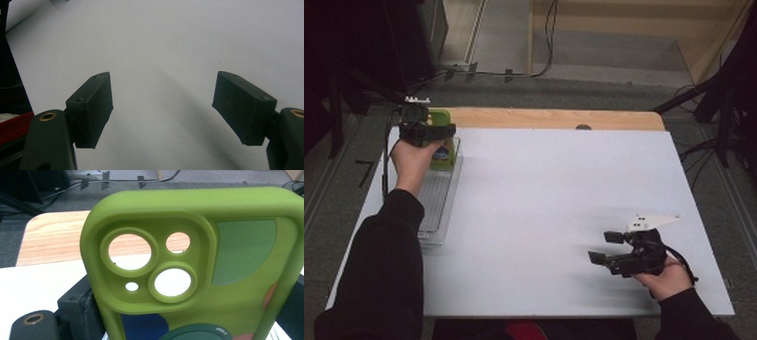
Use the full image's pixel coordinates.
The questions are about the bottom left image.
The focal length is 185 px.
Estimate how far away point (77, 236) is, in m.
0.249
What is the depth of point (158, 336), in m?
0.083
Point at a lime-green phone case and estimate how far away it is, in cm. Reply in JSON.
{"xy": [194, 255], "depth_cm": 6.2}
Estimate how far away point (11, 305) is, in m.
0.176
